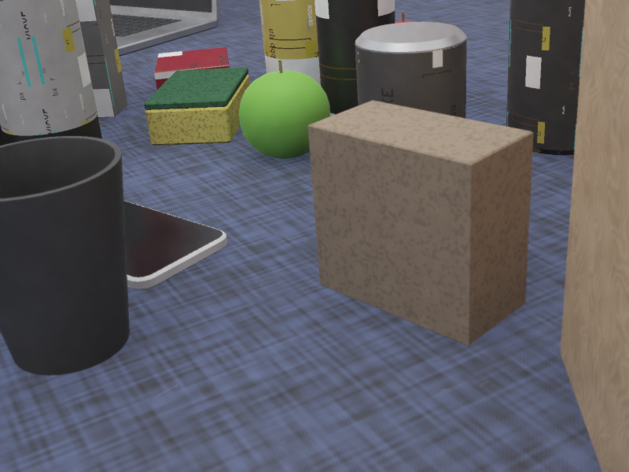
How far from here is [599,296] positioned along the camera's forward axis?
1.011 ft

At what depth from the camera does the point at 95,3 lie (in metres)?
0.750

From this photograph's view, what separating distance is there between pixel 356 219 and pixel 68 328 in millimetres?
152

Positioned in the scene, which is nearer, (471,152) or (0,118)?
(471,152)

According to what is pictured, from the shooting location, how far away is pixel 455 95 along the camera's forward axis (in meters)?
0.474

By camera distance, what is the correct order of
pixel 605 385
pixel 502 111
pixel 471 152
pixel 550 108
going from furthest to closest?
1. pixel 502 111
2. pixel 550 108
3. pixel 471 152
4. pixel 605 385

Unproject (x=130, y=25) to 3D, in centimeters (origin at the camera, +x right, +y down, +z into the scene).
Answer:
(-26.6, -30.3, 116.5)

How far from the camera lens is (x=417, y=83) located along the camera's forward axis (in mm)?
461

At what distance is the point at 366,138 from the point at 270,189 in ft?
0.692

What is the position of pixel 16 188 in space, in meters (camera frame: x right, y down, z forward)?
(-0.155, -0.025, 0.420)

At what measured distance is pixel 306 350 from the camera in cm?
40.3

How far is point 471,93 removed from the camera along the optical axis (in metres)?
0.782

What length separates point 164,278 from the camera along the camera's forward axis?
0.477 metres

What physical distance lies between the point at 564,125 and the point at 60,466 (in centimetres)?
43.1

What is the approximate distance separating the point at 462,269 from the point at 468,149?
5.6 cm

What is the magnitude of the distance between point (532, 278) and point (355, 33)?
0.287 meters

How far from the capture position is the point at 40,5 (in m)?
0.590

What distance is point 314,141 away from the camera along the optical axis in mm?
421

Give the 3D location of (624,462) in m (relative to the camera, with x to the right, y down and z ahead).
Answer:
(0.108, 0.079, 0.281)

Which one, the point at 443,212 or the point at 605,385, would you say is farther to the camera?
the point at 443,212

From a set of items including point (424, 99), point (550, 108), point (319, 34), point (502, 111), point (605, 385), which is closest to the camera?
point (605, 385)

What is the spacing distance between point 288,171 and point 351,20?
133 millimetres

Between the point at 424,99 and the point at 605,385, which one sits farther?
the point at 424,99
